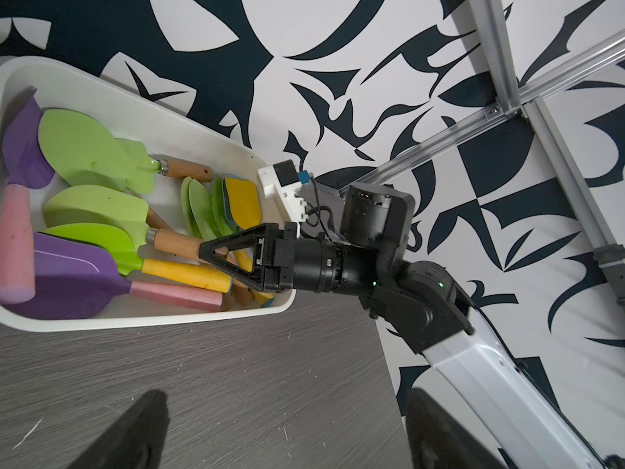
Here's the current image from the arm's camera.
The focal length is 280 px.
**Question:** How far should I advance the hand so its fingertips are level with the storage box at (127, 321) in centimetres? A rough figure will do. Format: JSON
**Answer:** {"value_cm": 14}

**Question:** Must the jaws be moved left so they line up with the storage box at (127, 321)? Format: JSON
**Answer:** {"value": true}

